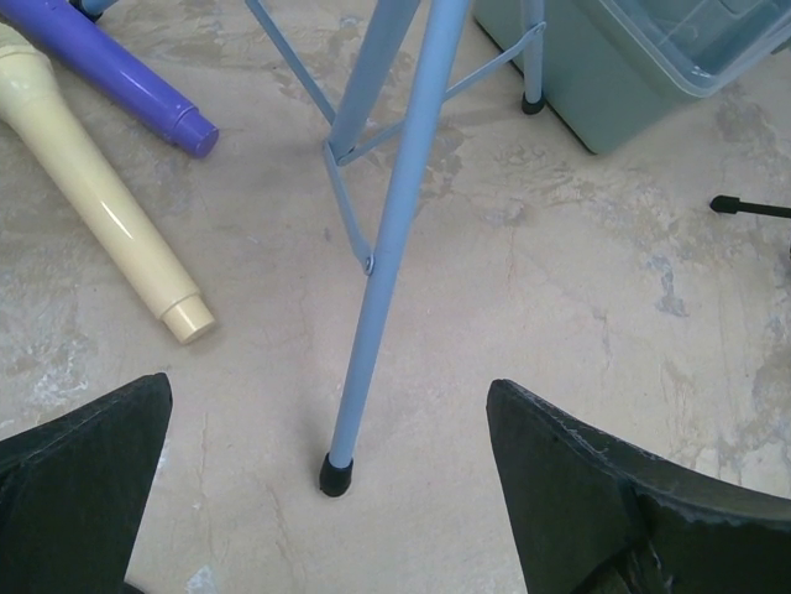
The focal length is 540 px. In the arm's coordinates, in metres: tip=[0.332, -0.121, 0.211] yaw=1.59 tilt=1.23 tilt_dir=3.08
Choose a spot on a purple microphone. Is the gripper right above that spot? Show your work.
Purple microphone: at (72, 40)
Going straight down, the gripper lands at: (263, 457)
Gap right in the picture ≈ -0.148 m
Gap up in the picture ≈ 0.257 m
Picture right, in the arm's axes = (cos(yaw), sin(yaw)) = (cos(1.59), sin(1.59)) = (-0.019, 1.000)
Picture up, in the arm's axes = (-sin(yaw), cos(yaw)) = (-1.000, -0.019)
Move = gap right · picture right + gap up · picture up = -0.148 · (-0.019, 1.000) + 0.257 · (-1.000, -0.019) = (-0.254, -0.153) m
New position = tip + move = (0.332, -0.121) + (-0.254, -0.153) = (0.078, -0.274) m
Distance to move = √((-0.254)² + (-0.153)²) = 0.297 m
Lined up (within 0.02 m)? 0.297 ≥ 0.02, so no
